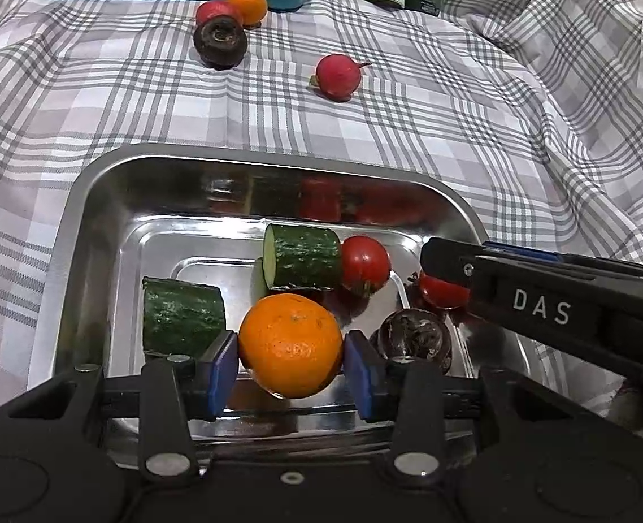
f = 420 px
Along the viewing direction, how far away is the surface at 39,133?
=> About 21.4 cm.
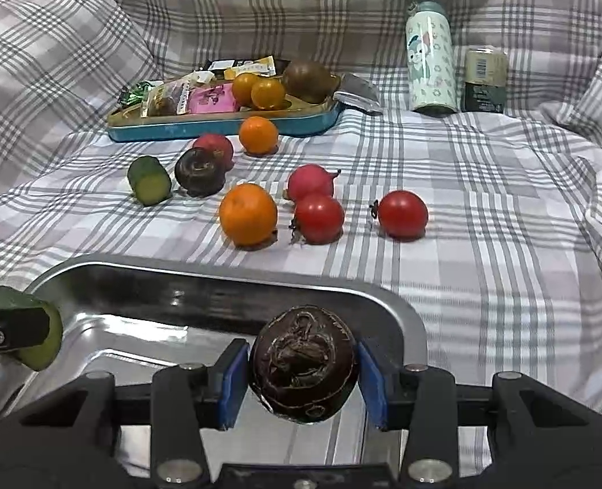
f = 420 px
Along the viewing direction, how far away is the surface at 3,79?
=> About 41.7 cm.
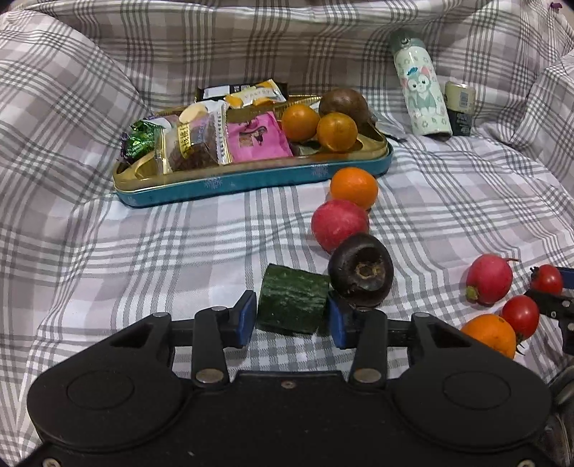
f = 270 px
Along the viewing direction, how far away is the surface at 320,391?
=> About 5.6 cm.
